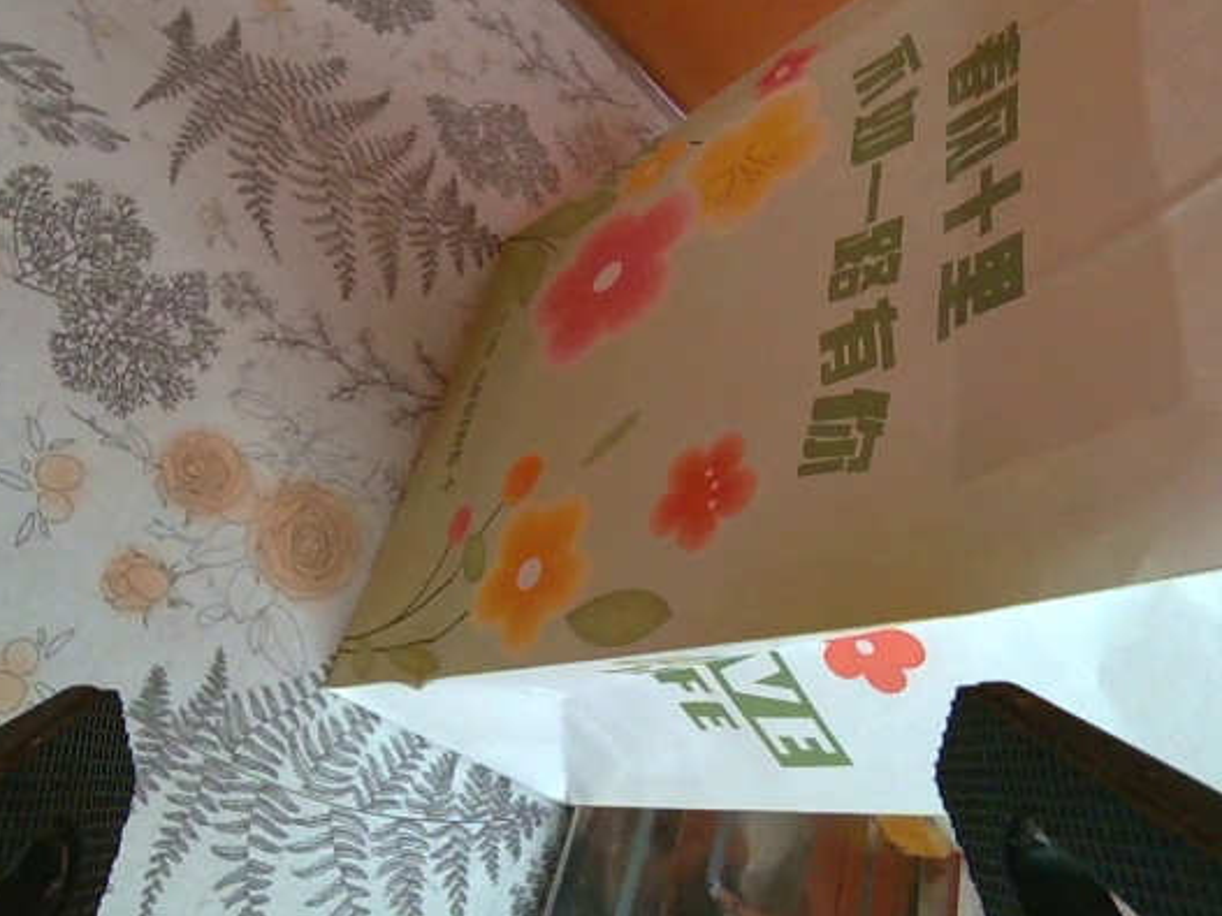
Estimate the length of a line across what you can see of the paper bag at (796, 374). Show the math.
True size ≈ 22.5 cm
Opposite edges: (796, 45), (796, 808)
Size in the image = 808 - 45 = 763 px
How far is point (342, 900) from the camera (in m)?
0.279
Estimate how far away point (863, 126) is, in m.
0.229
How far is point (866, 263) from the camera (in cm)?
19.8
